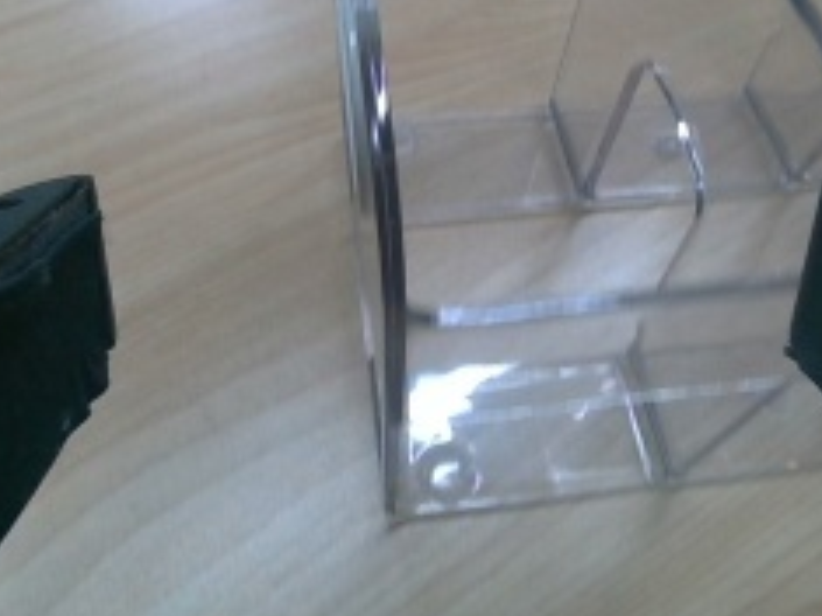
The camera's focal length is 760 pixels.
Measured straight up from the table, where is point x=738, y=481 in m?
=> 0.000
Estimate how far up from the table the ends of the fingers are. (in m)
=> 0.130
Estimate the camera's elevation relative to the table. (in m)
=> 0.216
